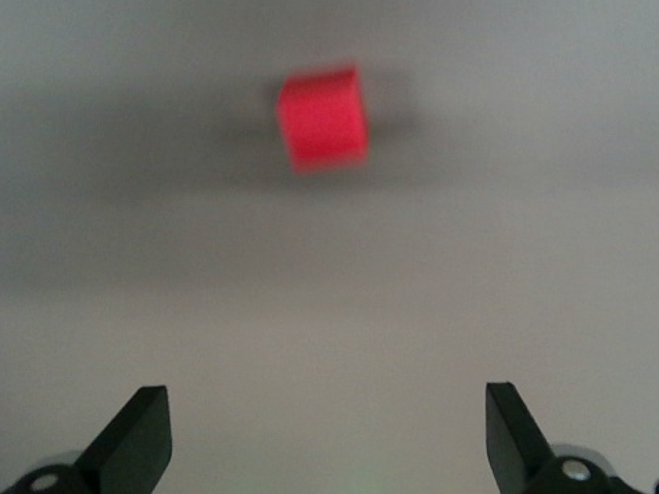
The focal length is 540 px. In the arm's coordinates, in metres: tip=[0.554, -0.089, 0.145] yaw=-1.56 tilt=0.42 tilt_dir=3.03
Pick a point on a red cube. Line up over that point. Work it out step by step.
Red cube: at (322, 118)
Where the gripper would land: (354, 174)
Error right in the image ~ -0.011 m
Error up in the image ~ 0.046 m
Image right, in the arm's axes = (cos(yaw), sin(yaw)) = (cos(-1.56), sin(-1.56)) = (0.011, -1.000)
Image up, in the arm's axes = (-sin(yaw), cos(yaw)) = (1.000, 0.011)
Move = error right * image right + error up * image up = -0.011 * (0.011, -1.000) + 0.046 * (1.000, 0.011) = (0.046, 0.012) m
Target = tip + move = (0.554, -0.089) + (0.046, 0.012) = (0.600, -0.077) m
Distance to move = sqrt(0.046**2 + 0.012**2) = 0.048 m
Already lined up (within 0.02 m)? 0.048 >= 0.02, so no
